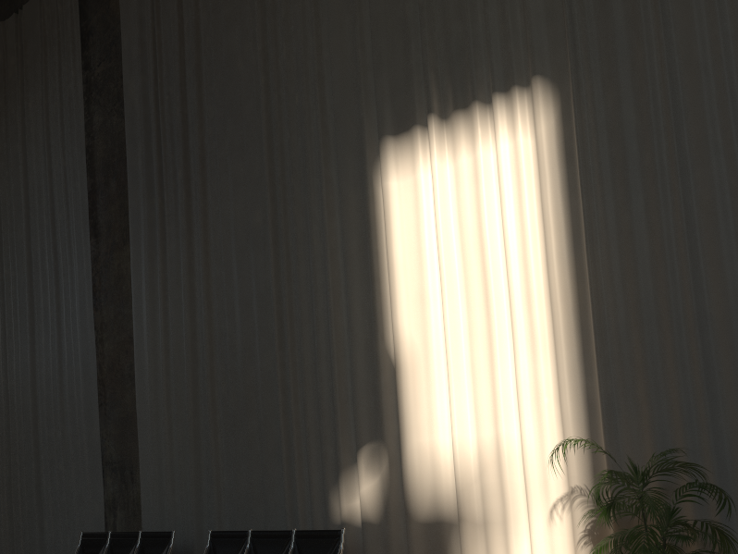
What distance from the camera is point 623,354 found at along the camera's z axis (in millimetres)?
6212

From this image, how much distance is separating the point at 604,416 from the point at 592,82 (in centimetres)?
263

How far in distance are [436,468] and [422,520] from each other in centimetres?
51

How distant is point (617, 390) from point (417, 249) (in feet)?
7.59

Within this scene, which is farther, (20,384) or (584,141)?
(20,384)

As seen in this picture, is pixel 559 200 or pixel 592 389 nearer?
pixel 592 389

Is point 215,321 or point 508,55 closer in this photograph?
point 508,55

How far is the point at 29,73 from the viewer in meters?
12.8

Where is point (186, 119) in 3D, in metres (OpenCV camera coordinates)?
(-2.19, -1.85, 10.14)

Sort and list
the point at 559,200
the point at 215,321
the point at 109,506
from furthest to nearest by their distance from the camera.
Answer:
1. the point at 109,506
2. the point at 215,321
3. the point at 559,200

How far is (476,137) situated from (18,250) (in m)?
8.07

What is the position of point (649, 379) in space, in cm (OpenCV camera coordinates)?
(208, 76, 602)

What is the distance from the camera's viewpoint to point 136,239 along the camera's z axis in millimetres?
10504

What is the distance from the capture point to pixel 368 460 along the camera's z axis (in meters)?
7.61

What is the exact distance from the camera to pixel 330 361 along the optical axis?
8.11 metres

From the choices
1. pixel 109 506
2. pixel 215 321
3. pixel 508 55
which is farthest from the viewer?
pixel 109 506

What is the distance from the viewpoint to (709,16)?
6257 mm

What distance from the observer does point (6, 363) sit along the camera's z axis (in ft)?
40.7

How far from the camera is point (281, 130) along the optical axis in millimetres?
9005

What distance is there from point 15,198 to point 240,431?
20.3 ft

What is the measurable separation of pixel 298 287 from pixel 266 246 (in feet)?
2.40

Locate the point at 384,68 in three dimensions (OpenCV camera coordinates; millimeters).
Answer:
(141, -1937, 8147)

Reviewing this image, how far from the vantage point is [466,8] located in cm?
761
